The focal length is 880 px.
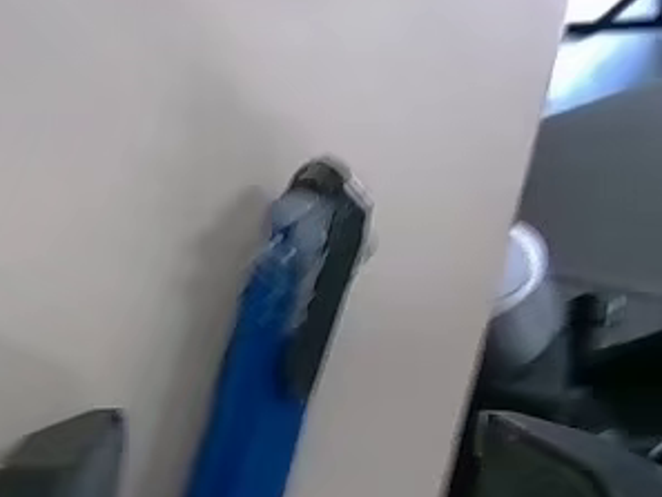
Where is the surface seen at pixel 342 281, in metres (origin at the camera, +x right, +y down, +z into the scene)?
(0.001, 0.005, 0.120)

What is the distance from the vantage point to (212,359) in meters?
0.114

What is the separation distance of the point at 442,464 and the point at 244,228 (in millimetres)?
47

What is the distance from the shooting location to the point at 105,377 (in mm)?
101

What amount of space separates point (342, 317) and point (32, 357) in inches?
1.74

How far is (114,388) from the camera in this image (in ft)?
0.331

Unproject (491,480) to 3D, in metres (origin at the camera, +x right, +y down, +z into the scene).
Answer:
(0.021, 0.030, 0.115)

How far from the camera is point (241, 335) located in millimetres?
118

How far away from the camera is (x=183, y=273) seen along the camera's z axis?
4.41 inches

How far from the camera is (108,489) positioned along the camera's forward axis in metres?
0.089

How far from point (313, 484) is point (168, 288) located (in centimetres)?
3.2

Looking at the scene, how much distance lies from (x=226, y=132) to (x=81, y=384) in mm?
42

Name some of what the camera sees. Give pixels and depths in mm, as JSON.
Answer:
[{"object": "cutter", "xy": [237, 433], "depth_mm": 111}]

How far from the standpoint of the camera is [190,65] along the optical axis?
12.2cm

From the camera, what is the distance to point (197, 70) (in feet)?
0.402
